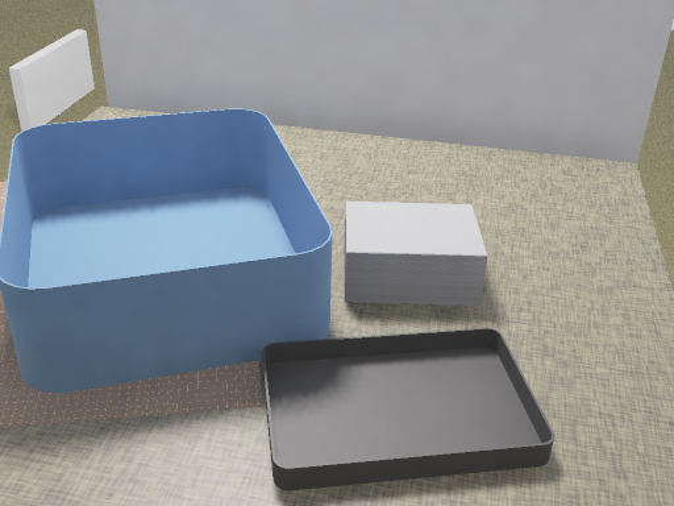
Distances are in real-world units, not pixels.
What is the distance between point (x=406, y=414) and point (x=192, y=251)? 14.5 inches
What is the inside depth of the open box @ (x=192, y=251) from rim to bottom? 4.7 inches
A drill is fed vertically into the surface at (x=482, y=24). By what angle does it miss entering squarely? 90°
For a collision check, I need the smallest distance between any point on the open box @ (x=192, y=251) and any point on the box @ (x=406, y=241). 1.1 inches
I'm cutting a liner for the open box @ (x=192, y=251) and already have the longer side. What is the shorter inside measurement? 12.3 inches
